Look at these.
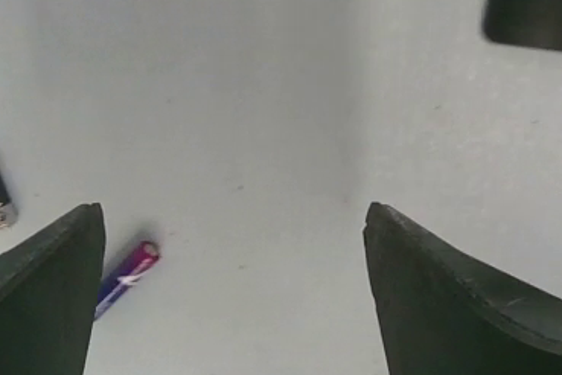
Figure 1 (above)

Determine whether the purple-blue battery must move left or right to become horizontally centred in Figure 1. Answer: right
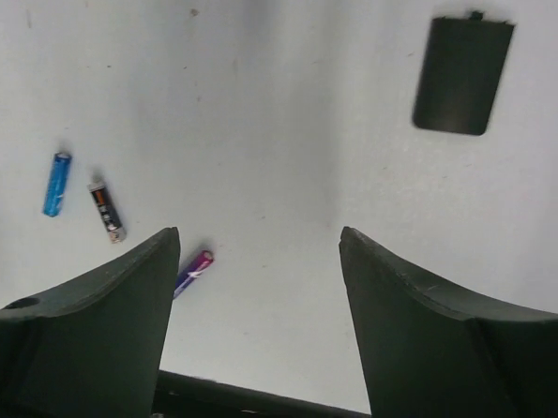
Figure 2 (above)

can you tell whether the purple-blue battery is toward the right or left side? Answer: left
